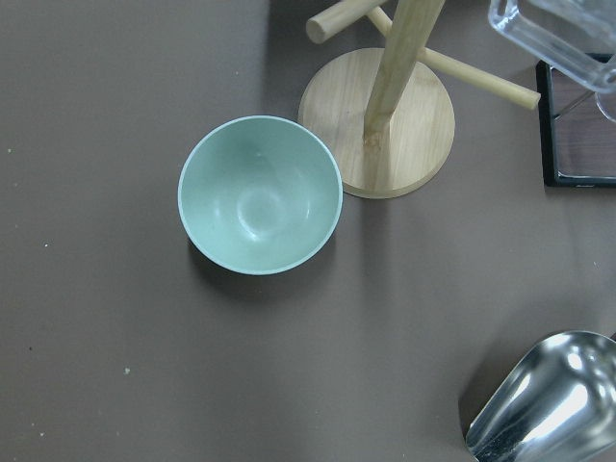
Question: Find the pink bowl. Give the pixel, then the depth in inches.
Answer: not visible

Question: Is a pale green round bowl visible? True or false?
Answer: true

